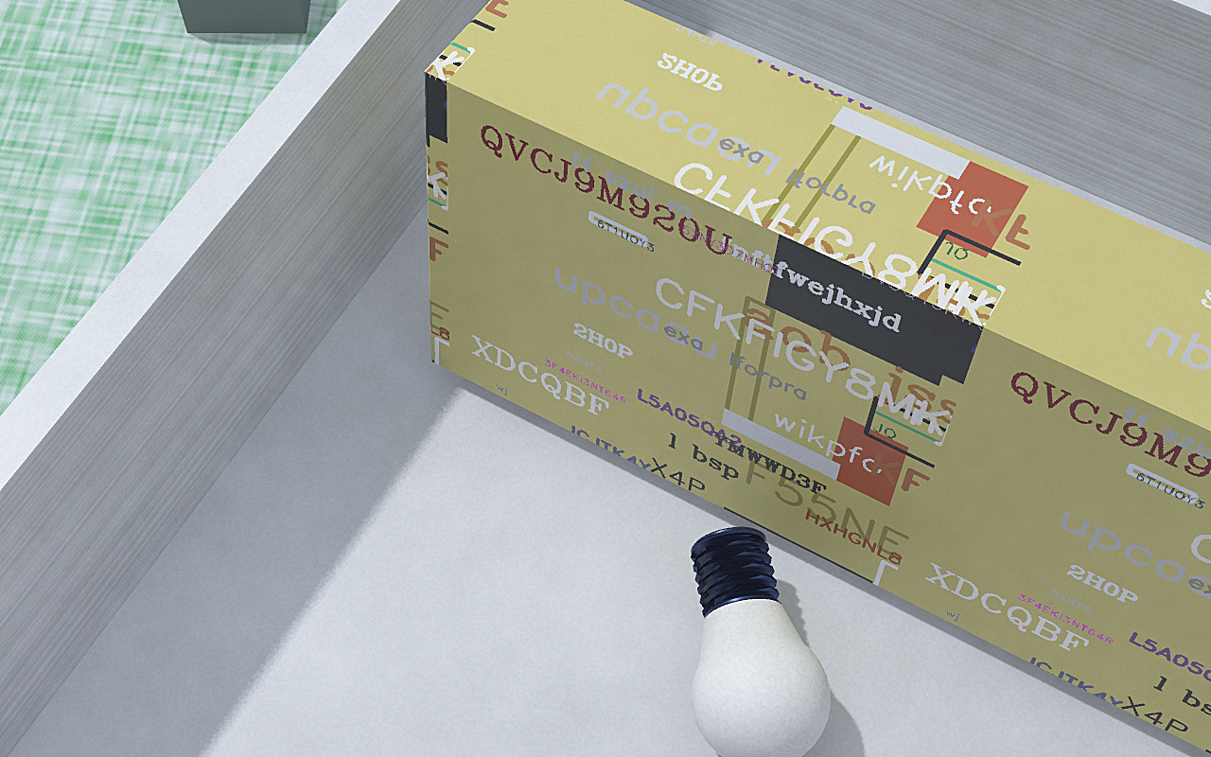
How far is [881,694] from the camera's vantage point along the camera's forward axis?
1.310 ft

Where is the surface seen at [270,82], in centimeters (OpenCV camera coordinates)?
(-8.7, -7.7, 48.7)

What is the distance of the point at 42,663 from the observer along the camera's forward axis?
1.279 ft

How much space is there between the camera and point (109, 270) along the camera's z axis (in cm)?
45.9

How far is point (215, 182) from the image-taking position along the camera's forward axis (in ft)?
1.24

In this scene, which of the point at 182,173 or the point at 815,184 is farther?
the point at 182,173

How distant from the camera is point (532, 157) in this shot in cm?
36.3

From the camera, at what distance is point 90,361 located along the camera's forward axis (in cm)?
35.8

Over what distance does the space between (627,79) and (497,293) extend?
0.06m

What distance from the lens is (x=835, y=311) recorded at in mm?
349

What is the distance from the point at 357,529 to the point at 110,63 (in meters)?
0.15

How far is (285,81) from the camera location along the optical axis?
0.39 meters

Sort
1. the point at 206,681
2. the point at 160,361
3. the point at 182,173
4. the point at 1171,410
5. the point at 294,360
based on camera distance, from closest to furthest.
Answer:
the point at 1171,410 < the point at 160,361 < the point at 206,681 < the point at 294,360 < the point at 182,173

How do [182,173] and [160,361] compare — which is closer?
[160,361]

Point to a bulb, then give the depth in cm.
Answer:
[752, 655], 37.5 cm

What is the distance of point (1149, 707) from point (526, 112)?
0.576 ft

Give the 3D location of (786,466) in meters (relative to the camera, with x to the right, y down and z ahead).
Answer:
(0.038, 0.018, 0.392)

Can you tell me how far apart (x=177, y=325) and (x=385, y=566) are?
0.244 feet
